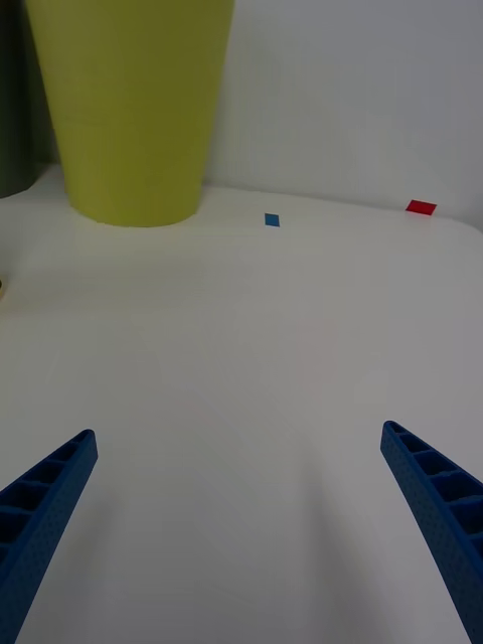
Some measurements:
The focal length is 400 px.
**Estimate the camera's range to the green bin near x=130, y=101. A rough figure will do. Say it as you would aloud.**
thirty-six centimetres

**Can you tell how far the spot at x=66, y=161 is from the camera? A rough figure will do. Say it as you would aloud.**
forty-two centimetres

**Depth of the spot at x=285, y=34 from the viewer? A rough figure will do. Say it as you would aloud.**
forty-eight centimetres

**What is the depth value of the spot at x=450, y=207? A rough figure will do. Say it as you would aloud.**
sixty-three centimetres

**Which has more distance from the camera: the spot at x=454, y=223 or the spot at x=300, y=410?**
the spot at x=454, y=223

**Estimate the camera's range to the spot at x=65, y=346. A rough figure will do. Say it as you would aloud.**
twenty-eight centimetres

